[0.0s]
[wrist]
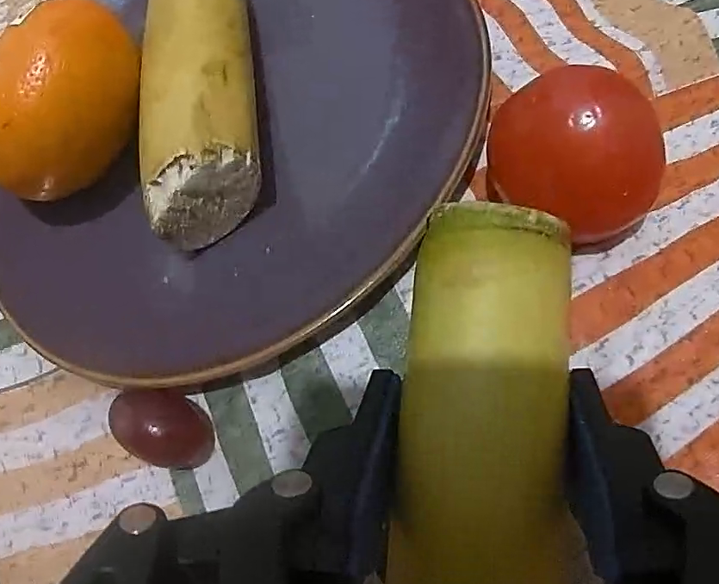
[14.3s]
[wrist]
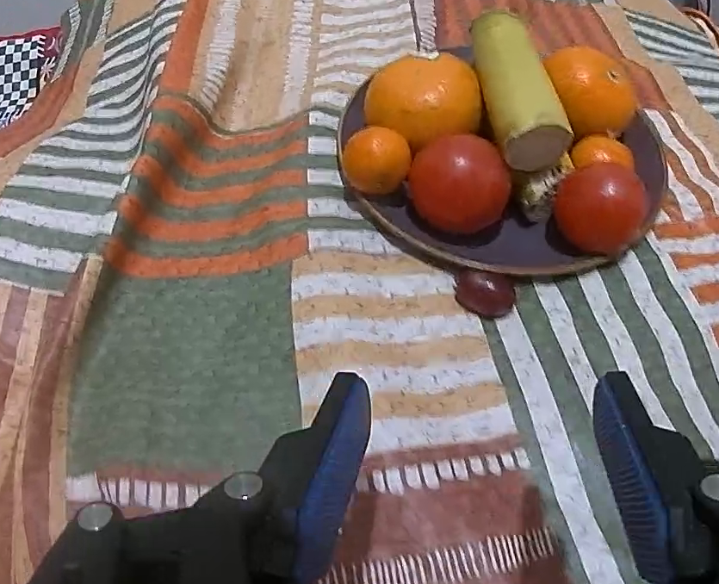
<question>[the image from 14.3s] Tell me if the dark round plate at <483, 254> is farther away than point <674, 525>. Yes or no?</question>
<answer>yes</answer>
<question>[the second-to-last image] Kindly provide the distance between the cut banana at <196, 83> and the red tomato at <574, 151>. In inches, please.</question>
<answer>4.0 inches</answer>
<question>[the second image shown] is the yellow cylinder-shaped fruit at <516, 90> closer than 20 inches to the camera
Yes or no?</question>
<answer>yes</answer>
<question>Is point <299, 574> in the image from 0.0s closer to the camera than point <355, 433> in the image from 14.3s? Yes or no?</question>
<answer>yes</answer>
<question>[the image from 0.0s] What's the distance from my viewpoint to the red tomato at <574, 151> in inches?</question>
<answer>4.3 inches</answer>
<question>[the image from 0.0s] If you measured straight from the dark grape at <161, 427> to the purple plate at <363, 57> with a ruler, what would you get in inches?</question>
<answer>5.1 inches</answer>
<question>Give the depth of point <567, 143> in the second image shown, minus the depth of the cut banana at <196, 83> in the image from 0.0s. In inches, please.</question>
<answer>3.8 inches</answer>
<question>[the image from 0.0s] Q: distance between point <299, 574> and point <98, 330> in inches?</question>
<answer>4.0 inches</answer>
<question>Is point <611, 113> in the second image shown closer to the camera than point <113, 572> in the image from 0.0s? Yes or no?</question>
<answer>no</answer>
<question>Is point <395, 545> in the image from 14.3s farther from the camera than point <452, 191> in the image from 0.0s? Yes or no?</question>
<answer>yes</answer>
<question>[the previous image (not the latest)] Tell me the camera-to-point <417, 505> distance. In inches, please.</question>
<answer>3.7 inches</answer>
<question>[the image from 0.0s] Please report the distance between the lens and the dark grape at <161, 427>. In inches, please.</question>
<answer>4.9 inches</answer>
